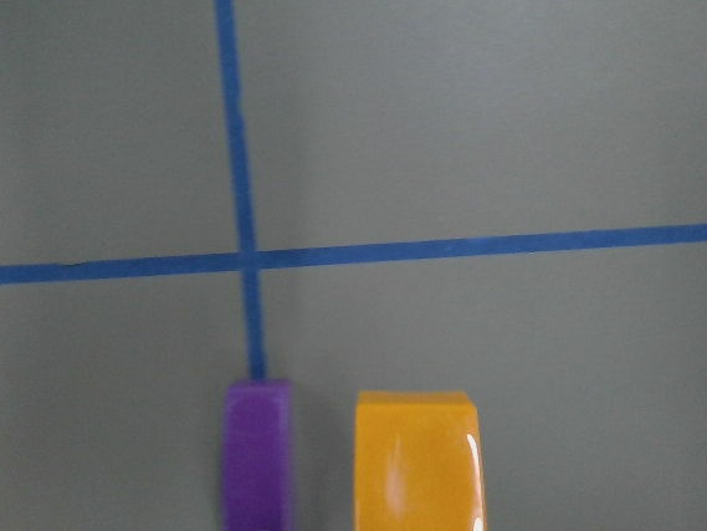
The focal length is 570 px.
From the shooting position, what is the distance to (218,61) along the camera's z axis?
1.033 feet

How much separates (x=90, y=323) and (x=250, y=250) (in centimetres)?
9.6

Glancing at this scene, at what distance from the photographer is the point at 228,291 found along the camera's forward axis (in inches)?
12.42

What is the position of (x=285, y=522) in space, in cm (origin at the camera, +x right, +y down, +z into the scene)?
(-3.4, 12.7, 28.4)

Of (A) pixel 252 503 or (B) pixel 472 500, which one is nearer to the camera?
(B) pixel 472 500

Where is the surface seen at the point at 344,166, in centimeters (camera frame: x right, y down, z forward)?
(-0.5, -5.4, 31.5)

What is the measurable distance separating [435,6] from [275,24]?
3.47 inches

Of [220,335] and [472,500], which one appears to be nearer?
[472,500]

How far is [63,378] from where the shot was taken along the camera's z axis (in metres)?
0.317

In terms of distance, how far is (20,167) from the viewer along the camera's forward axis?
316mm

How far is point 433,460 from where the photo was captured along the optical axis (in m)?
0.150

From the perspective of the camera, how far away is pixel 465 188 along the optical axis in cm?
31.4

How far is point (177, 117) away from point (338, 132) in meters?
0.088

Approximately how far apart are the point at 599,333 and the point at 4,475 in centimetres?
33.5

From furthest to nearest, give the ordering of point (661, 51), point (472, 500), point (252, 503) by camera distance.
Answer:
1. point (661, 51)
2. point (252, 503)
3. point (472, 500)

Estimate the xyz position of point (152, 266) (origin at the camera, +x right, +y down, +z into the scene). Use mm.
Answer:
(-110, 1, 316)

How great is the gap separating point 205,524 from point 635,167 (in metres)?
0.307

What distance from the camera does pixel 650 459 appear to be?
1.029ft

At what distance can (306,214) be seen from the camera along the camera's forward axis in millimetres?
315

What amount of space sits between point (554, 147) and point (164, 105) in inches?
8.44

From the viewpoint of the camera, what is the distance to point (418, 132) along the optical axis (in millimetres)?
314

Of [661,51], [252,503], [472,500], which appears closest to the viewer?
[472,500]

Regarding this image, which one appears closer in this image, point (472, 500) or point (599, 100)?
point (472, 500)
